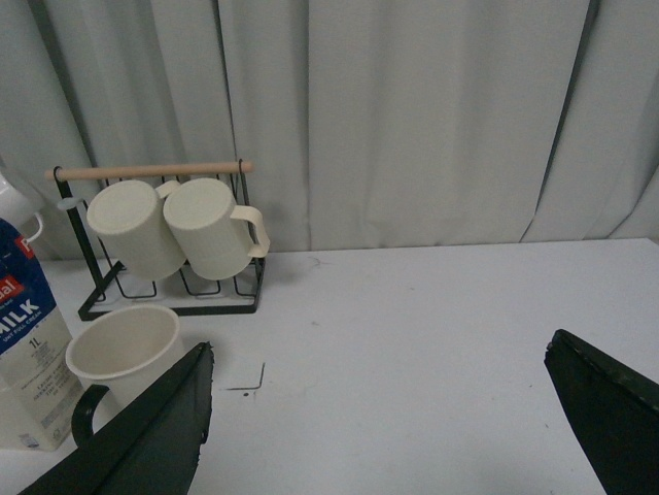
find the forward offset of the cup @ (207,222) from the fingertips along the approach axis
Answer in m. The along-axis distance from the fingertips to the cup @ (207,222) works out to 0.303 metres.
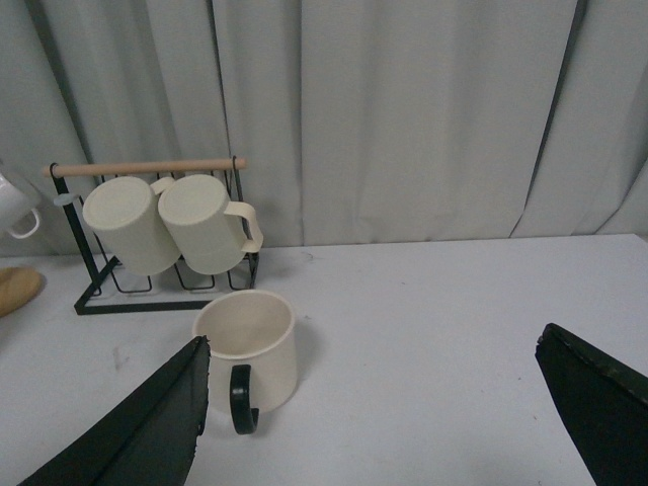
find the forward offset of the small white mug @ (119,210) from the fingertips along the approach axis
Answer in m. The along-axis distance from the fingertips to the small white mug @ (119,210) works out to 0.311 metres.
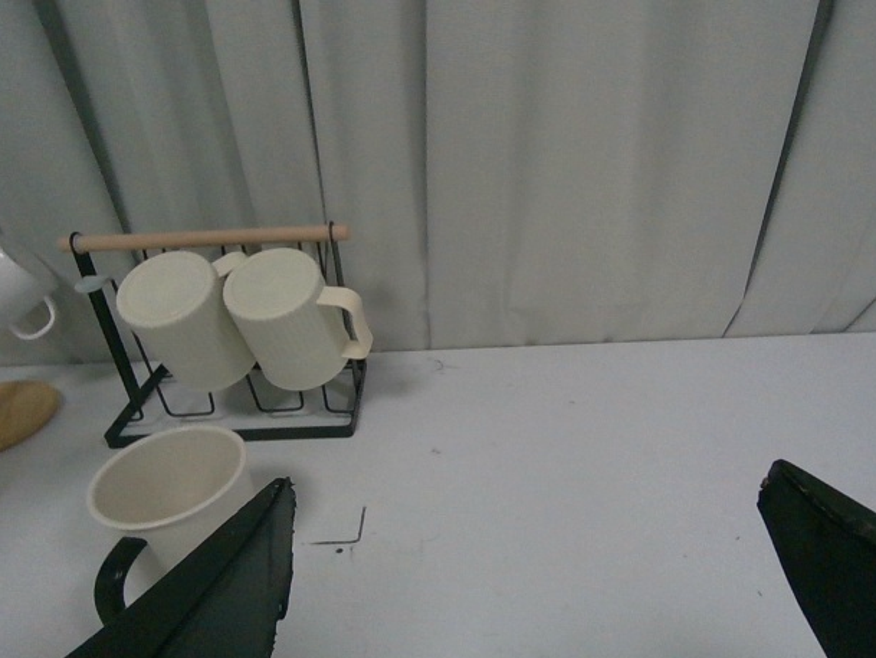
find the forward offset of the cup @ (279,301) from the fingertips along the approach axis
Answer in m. The along-axis distance from the fingertips to the cup @ (279,301) works out to 0.308 metres.
